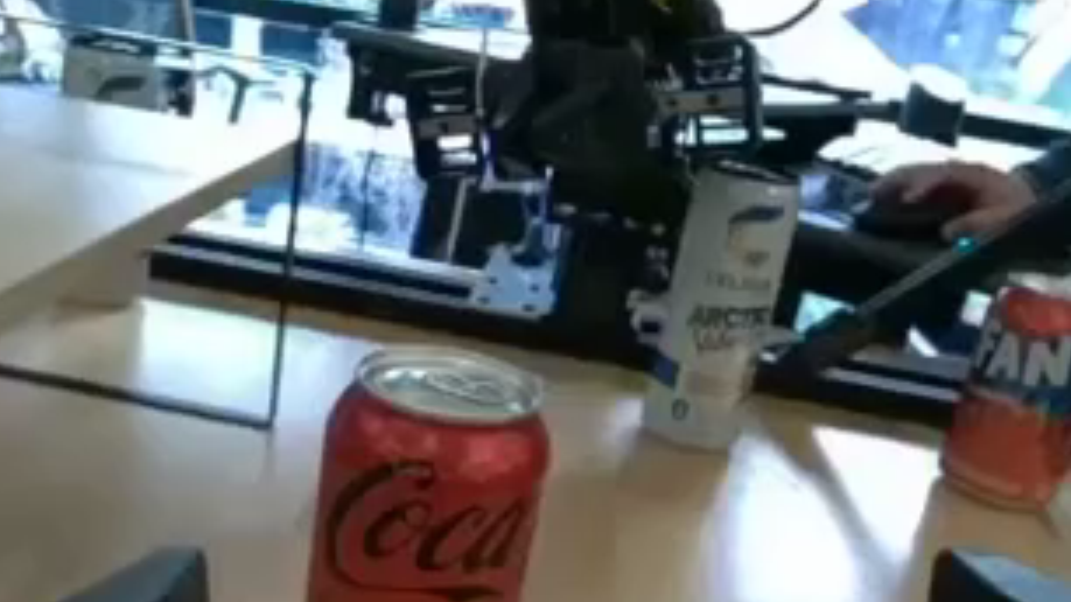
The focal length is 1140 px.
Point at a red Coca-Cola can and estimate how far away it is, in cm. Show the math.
Position in the image: (435, 439)
Edge pixels: (313, 548), (521, 578)
Span in pixels = √((521 − 313)² + (578 − 548)²) = 210 px
Real span ≈ 5.9 cm
Depth = focal length × real span / span in pixels = 1140 × 5.9 / 210 = 32.0 cm
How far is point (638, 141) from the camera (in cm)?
53.8
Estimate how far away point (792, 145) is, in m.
1.27
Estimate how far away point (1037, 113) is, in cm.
350.5
